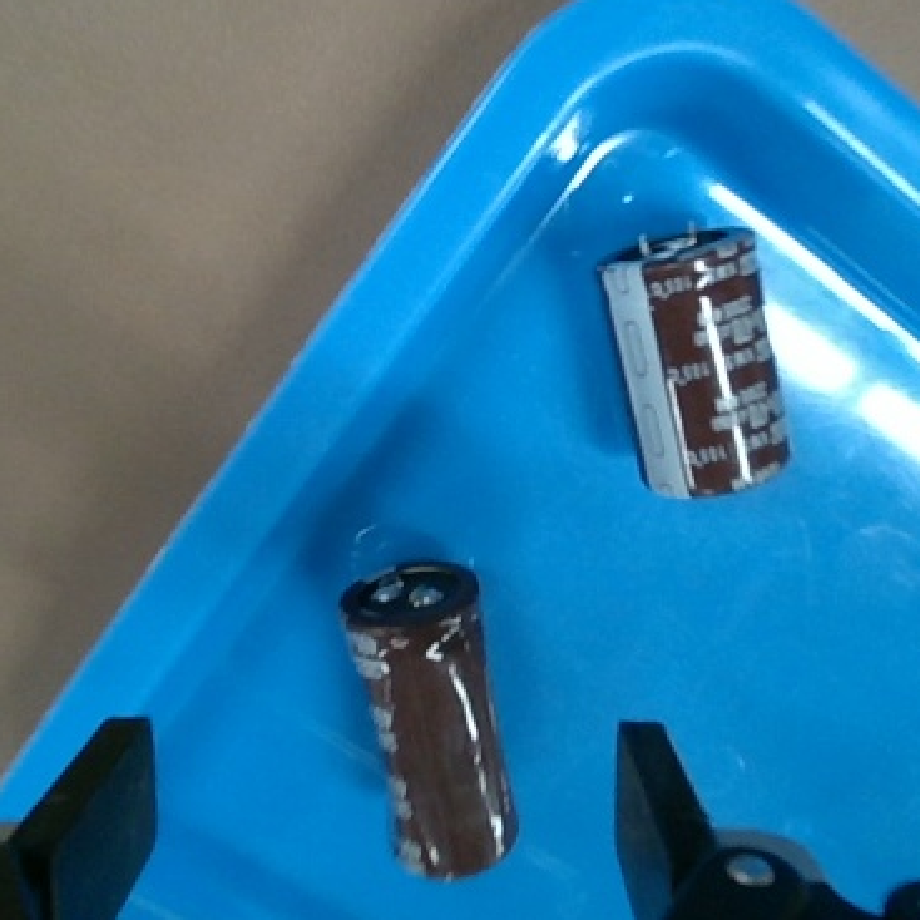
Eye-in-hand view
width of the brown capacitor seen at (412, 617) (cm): 2.4
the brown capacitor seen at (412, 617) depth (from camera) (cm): 19.1
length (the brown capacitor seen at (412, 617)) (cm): 6.7
